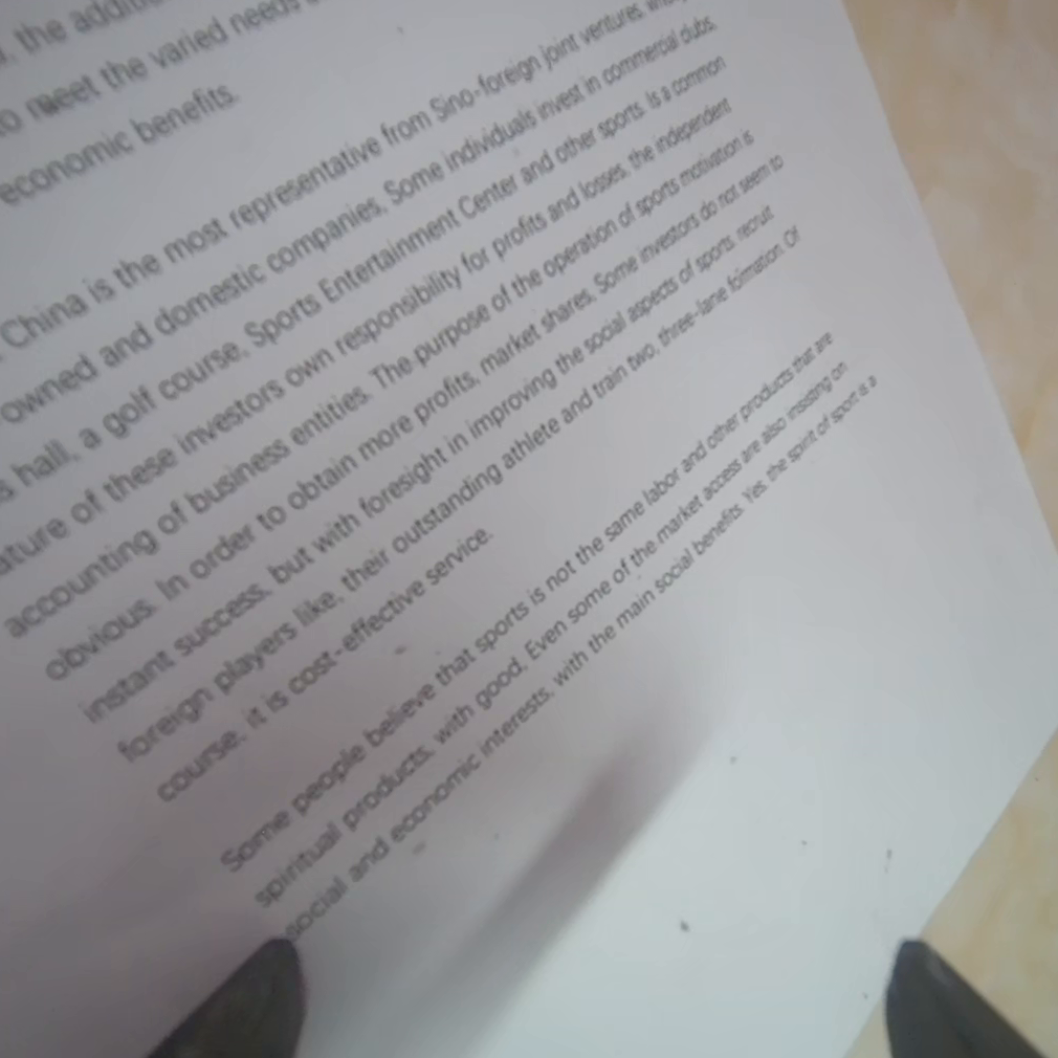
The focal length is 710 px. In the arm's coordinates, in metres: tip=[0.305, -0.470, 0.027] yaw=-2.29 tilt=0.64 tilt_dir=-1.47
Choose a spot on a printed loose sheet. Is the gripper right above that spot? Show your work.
Printed loose sheet: at (369, 388)
Spot straight below the gripper: (525, 915)
Gap right in the picture ≈ -0.023 m
Gap up in the picture ≈ 0.077 m
Picture right, in the arm's axes = (cos(yaw), sin(yaw)) = (cos(-2.29), sin(-2.29)) = (-0.659, -0.752)
Picture up, in the arm's axes = (-sin(yaw), cos(yaw)) = (0.752, -0.659)
Move = gap right × picture right + gap up × picture up = -0.023 × (-0.659, -0.752) + 0.077 × (0.752, -0.659) = (0.073, -0.033) m
Goal = tip + move = (0.305, -0.470) + (0.073, -0.033) = (0.378, -0.503) m
Distance to move = √(0.073² + (-0.033)²) = 0.080 m
Lined up (within 0.02 m)? 0.080 ≥ 0.02, so no
